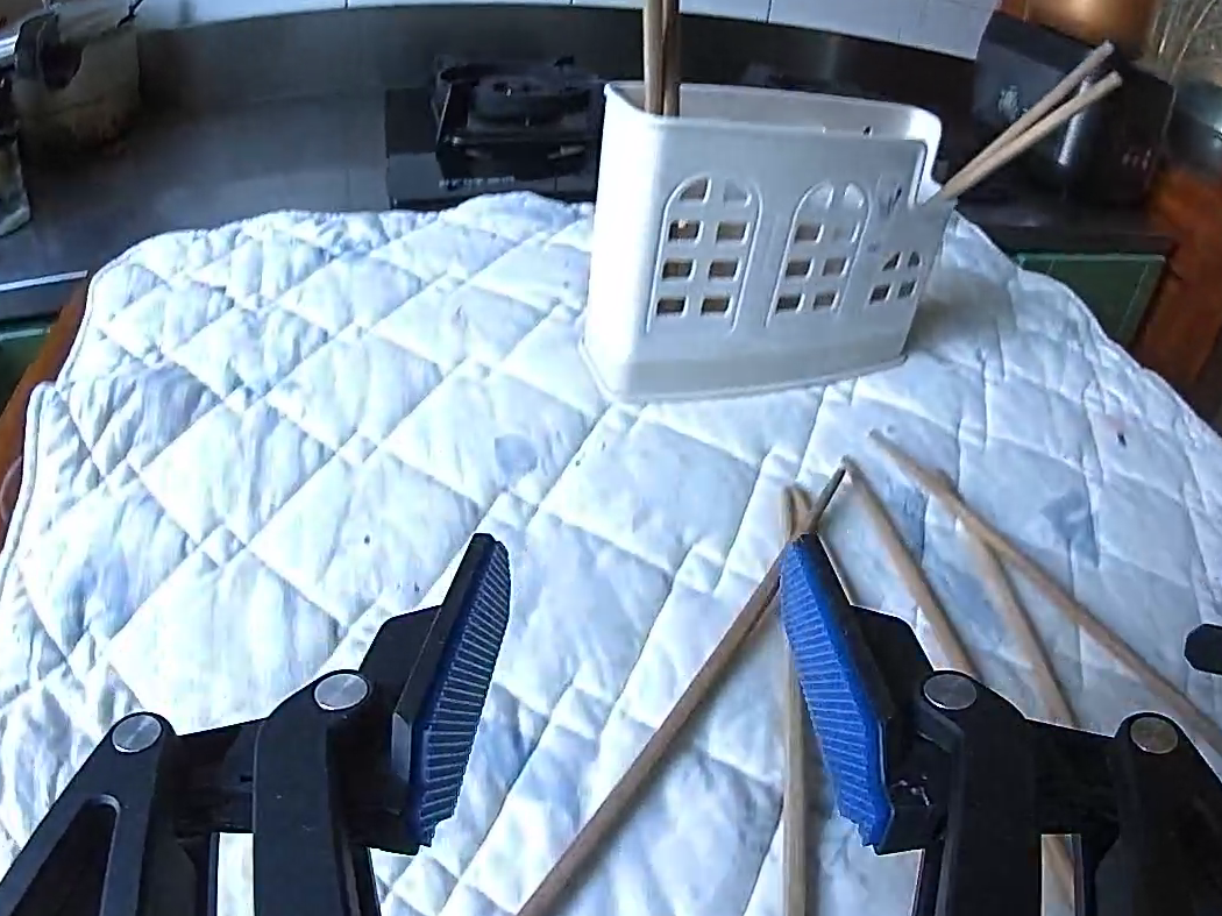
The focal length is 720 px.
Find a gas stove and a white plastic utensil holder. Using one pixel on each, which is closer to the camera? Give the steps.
Gas stove: at (510, 108), depth: about 72.7 cm
White plastic utensil holder: at (760, 271), depth: about 33.0 cm
Depths: 33.0 < 72.7
Closer: white plastic utensil holder
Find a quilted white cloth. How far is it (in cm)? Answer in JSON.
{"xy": [265, 411], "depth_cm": 31.2}
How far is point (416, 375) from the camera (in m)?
0.349
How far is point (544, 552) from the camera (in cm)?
26.9
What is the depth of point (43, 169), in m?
0.600
